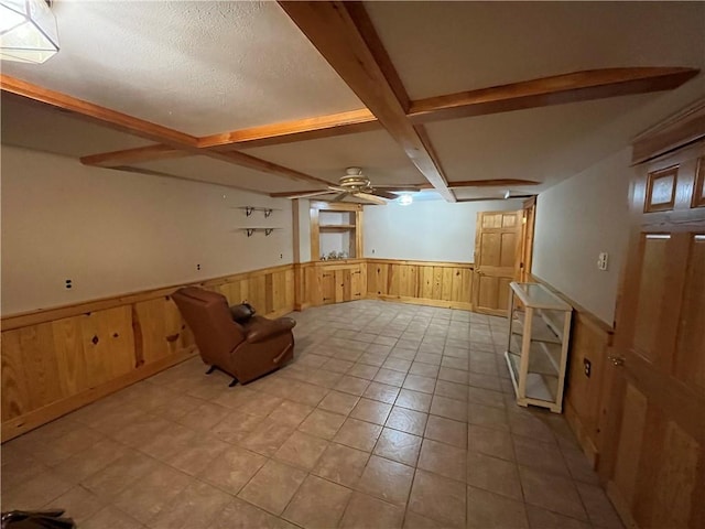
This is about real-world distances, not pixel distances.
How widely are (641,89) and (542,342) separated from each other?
225cm

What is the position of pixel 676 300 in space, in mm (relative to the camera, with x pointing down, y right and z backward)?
(159, 1438, -1271)

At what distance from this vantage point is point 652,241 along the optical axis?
1464mm

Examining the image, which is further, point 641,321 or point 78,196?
point 78,196

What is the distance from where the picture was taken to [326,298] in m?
5.99

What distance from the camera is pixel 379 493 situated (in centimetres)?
171

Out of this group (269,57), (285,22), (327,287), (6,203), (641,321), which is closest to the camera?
(285,22)

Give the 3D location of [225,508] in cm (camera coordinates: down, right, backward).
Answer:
(137, -71, -161)

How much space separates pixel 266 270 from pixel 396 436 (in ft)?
11.2

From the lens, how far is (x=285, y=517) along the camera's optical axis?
156 centimetres

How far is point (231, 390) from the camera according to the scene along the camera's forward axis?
2777 millimetres

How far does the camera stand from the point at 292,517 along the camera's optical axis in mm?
1562

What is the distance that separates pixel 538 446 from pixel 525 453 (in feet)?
0.47

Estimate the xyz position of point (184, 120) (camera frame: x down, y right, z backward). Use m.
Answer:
(-0.81, -0.95, -1.62)

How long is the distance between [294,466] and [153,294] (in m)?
2.35

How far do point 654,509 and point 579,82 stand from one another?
1911mm

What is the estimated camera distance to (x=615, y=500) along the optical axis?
1.63 m

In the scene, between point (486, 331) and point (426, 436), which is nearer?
point (426, 436)

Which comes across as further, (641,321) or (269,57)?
(641,321)

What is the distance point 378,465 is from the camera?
191cm

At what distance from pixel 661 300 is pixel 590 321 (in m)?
0.76

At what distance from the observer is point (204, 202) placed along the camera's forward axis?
12.1ft

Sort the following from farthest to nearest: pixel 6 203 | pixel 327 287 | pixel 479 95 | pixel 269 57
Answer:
pixel 327 287 → pixel 6 203 → pixel 479 95 → pixel 269 57
